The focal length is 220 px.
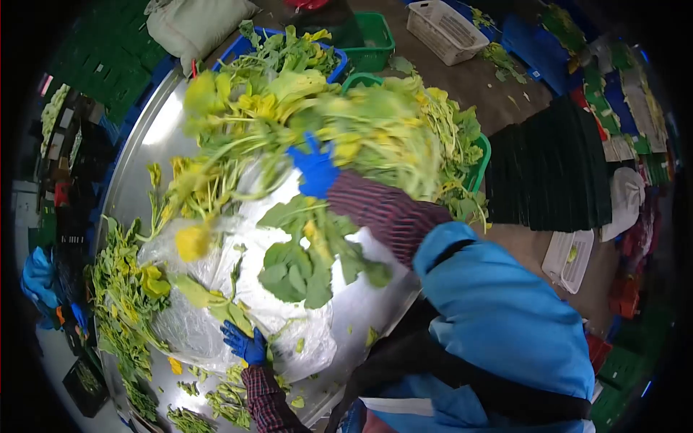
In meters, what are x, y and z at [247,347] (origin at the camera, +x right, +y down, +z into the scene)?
(-0.267, 0.320, 0.458)

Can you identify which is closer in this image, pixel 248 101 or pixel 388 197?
pixel 388 197

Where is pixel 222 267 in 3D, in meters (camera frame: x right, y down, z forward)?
(-0.334, 0.117, 0.500)

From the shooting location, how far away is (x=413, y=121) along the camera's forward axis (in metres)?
0.47

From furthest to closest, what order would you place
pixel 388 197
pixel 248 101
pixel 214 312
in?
pixel 214 312 → pixel 248 101 → pixel 388 197

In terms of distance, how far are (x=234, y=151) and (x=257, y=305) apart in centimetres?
38.2

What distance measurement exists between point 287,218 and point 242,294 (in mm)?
238

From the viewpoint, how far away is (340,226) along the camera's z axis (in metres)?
0.48

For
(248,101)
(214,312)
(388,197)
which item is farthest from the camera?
(214,312)

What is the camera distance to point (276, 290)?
49.7 centimetres

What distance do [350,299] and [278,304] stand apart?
0.18m

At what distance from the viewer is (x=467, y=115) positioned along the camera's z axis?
2.090ft

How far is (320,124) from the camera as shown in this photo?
444 mm

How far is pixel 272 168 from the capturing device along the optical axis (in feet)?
1.54

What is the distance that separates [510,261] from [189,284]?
678mm

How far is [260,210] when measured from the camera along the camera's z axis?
20.07 inches

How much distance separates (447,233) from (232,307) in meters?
0.53

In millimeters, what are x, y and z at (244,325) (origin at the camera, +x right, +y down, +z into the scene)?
(-284, 273, 497)

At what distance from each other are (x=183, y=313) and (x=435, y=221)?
2.331 ft

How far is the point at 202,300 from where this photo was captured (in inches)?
18.63

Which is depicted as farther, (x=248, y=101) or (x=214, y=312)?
(x=214, y=312)

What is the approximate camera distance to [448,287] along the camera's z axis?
0.726 feet
